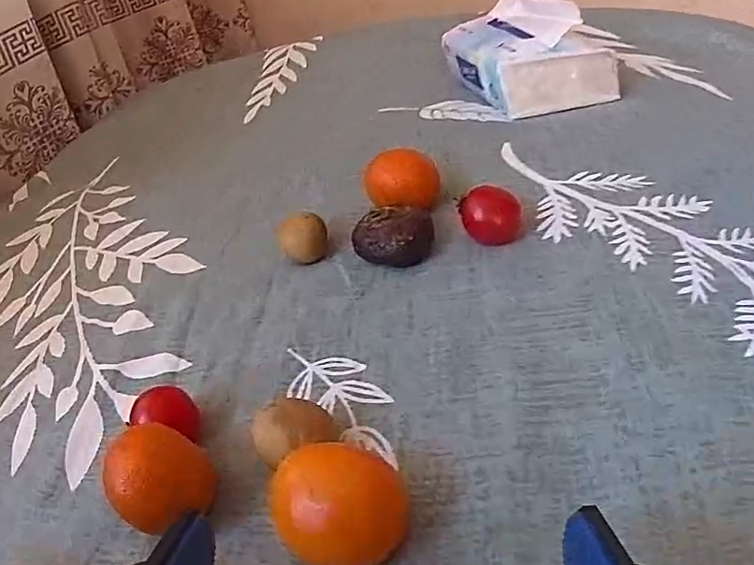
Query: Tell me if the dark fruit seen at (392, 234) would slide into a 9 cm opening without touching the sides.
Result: yes
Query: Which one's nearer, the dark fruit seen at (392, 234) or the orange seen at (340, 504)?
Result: the orange
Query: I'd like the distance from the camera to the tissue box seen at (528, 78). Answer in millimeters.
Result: approx. 344 mm
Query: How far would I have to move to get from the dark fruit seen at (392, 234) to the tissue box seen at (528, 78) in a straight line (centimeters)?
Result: approx. 18.3 cm
